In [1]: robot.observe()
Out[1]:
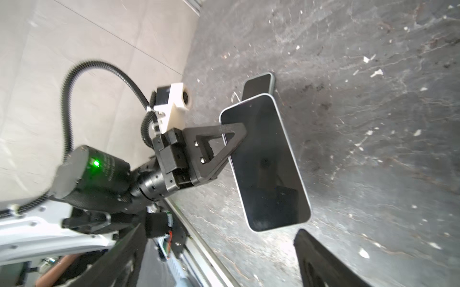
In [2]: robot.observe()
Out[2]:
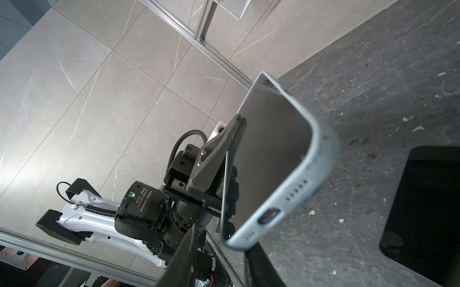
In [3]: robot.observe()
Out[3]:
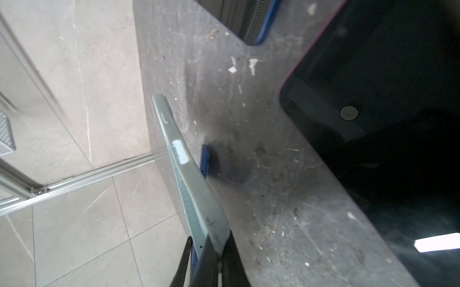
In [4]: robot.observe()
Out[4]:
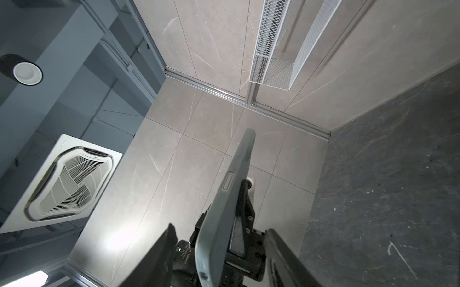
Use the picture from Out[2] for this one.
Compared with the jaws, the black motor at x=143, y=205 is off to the left.
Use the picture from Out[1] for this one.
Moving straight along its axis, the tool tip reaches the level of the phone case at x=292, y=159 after 9cm.
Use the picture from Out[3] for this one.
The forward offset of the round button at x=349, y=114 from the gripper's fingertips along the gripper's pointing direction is 1cm.
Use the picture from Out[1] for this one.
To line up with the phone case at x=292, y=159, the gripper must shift right.
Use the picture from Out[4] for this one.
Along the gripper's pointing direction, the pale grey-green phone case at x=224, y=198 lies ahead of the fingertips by 3cm.
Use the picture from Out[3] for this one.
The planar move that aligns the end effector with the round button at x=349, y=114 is 6cm right and 7cm up.
